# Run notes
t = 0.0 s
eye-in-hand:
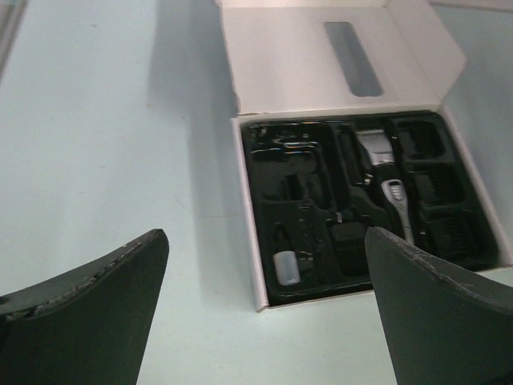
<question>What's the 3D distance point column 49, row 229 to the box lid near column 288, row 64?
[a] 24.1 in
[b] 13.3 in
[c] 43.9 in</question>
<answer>[b]</answer>
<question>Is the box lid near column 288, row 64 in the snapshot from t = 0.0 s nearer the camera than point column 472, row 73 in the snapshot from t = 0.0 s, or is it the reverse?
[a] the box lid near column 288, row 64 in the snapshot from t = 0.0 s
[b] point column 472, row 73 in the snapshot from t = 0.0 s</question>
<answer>[a]</answer>
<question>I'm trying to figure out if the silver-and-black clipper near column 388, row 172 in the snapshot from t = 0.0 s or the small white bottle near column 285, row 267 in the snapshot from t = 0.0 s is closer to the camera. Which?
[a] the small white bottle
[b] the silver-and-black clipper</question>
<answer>[a]</answer>
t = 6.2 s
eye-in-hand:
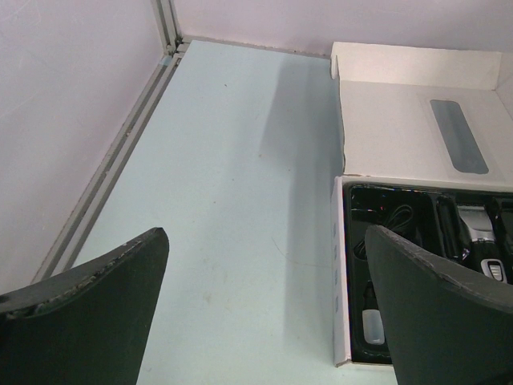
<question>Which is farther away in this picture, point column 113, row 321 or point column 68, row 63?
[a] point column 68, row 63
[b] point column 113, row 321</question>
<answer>[a]</answer>
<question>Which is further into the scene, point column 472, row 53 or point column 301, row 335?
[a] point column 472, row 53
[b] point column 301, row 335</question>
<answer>[a]</answer>
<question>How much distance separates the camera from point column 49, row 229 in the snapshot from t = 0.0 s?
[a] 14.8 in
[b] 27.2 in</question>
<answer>[a]</answer>
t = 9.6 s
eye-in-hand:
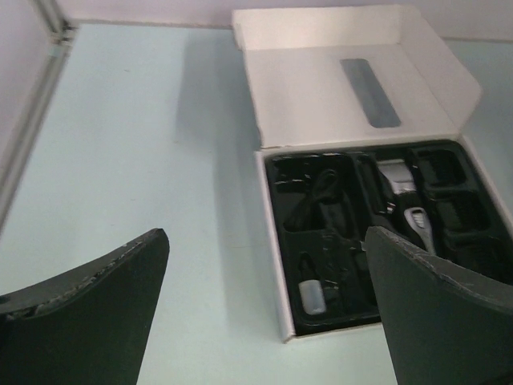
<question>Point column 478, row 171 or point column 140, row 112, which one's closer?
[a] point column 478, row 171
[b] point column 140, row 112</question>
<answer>[a]</answer>
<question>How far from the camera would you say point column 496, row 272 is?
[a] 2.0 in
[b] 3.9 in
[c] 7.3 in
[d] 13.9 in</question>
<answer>[d]</answer>
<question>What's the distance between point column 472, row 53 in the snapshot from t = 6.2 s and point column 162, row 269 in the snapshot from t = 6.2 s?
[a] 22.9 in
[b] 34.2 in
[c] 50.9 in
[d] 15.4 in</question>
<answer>[a]</answer>
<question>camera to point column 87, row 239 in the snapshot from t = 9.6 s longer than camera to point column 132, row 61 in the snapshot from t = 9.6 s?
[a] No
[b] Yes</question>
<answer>[a]</answer>
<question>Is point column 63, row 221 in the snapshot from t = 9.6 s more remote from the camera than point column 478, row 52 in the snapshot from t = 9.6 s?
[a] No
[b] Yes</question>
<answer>[a]</answer>
